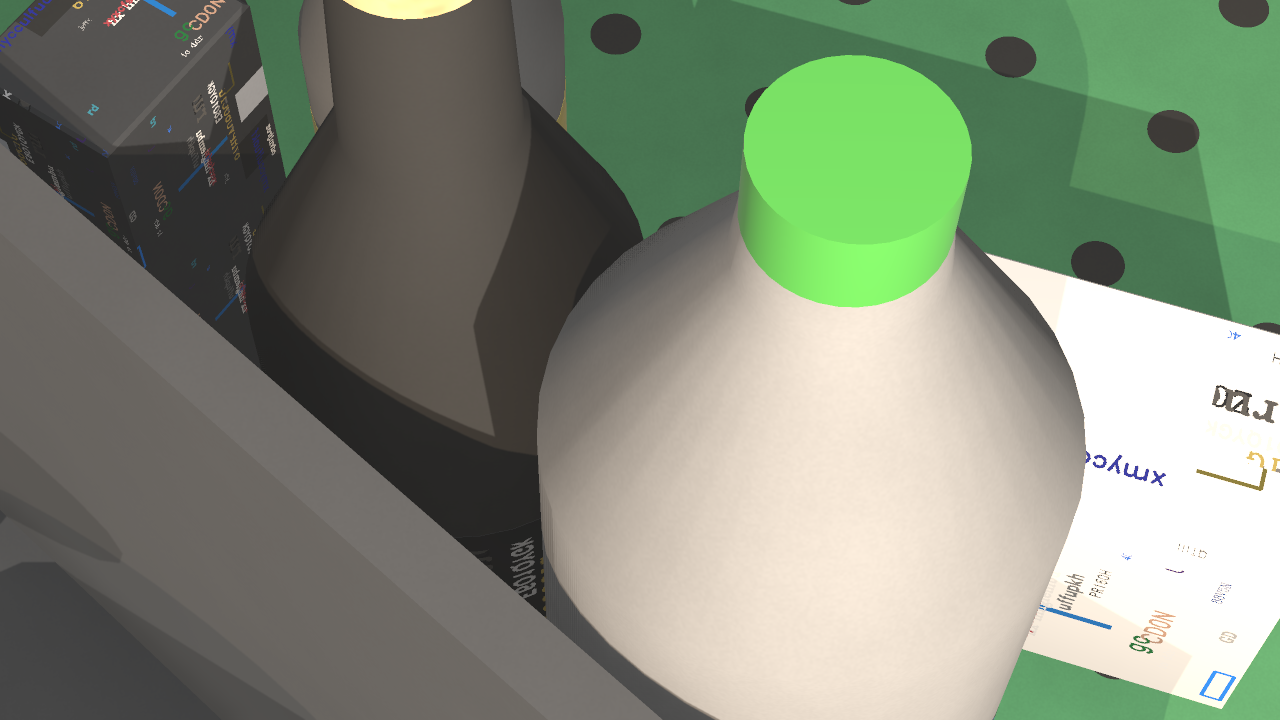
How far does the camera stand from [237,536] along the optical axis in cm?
43.7

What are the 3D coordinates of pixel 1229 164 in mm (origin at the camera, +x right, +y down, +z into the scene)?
(171, -57, 685)

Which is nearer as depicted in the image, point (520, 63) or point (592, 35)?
point (520, 63)

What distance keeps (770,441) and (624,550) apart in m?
0.036

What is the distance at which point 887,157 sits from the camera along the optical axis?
310 mm

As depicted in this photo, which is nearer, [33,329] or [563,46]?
[33,329]

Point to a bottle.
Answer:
[811,430]

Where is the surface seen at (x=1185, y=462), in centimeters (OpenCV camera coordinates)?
(12.7, 2.4, 54.9)

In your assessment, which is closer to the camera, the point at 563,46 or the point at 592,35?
the point at 563,46

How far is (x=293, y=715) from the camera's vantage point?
520 mm

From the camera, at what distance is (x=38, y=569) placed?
0.614 metres

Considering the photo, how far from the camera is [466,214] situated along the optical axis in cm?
39.7

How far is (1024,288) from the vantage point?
0.571m

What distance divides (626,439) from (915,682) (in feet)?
0.196

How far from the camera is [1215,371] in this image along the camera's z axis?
1.839ft

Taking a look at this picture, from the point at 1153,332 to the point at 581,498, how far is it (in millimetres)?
242

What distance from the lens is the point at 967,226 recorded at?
673mm

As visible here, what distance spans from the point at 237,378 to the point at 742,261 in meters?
0.110
